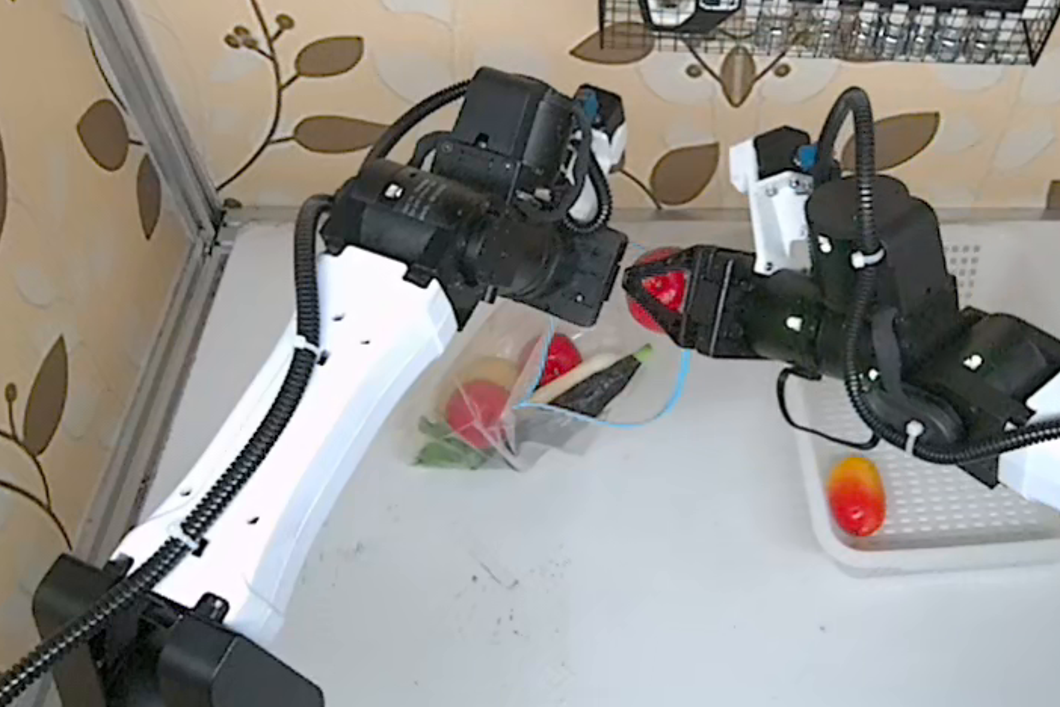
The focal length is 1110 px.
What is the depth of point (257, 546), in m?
0.460
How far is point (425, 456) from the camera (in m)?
1.002
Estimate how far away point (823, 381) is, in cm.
62.5
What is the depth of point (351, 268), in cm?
52.7
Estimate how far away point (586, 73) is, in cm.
111.2
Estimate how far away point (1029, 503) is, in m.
0.556
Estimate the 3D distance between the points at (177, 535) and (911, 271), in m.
0.366
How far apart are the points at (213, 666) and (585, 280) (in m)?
0.347
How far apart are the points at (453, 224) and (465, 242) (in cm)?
1.1
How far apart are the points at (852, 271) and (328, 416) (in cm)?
26.6
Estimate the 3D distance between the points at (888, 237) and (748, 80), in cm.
60.3
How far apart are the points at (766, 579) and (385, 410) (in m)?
0.515
